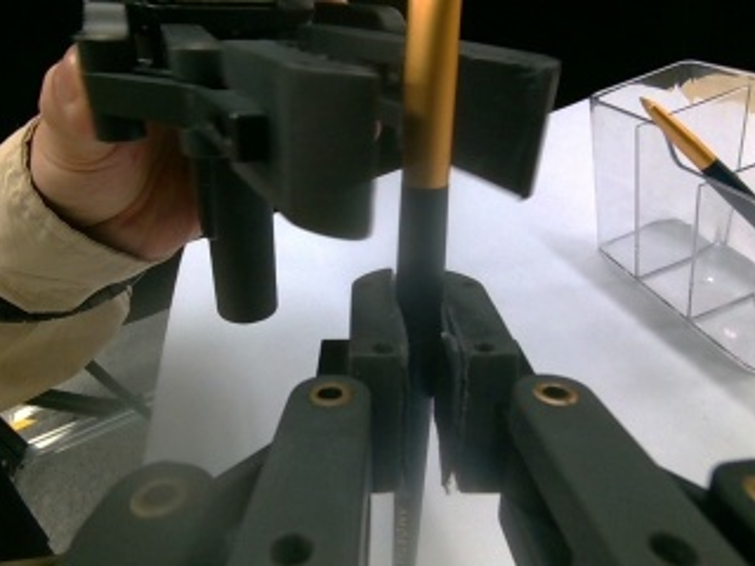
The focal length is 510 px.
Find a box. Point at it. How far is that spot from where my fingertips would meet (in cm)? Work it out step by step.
Where the fingertips would meet: at (410, 311), depth ≈ 11.2 cm
Box: at (753, 262), depth ≈ 20.1 cm
Forward = object depth - fingertip depth = 20.1 - 11.2 = 8.9 cm
Right of the fingertips ≈ 14.3 cm
Down from the fingertips ≈ -1.4 cm
Total distance = sqrt(forward^2 + right^2 + down^2) = sqrt(8.9^2 + 14.3^2 + (-1.4)^2) = 16.9 cm
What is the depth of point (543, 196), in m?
0.394
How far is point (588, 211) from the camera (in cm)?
36.2
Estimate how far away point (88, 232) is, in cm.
20.1
